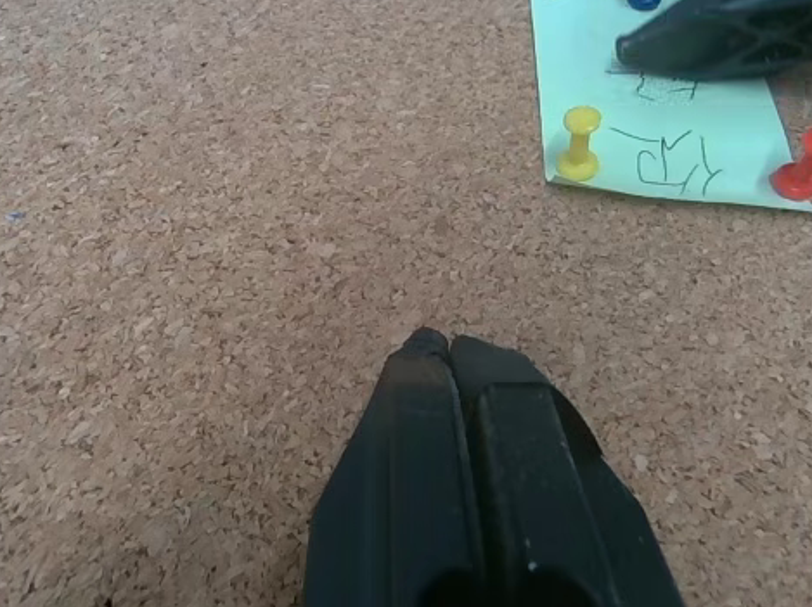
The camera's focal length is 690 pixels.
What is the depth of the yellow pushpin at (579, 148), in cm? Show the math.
True size ≈ 1.4 cm
Endpoints: (577, 182), (582, 106)
Size in the image = √((582 − 577)² + (182 − 106)²) = 76 px
Distance = focal length × true size ÷ size in the image = 690 × 1.4 ÷ 76 = 12.7 cm
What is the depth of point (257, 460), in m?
0.097
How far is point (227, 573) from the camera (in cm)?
8.8
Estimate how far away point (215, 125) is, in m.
0.136
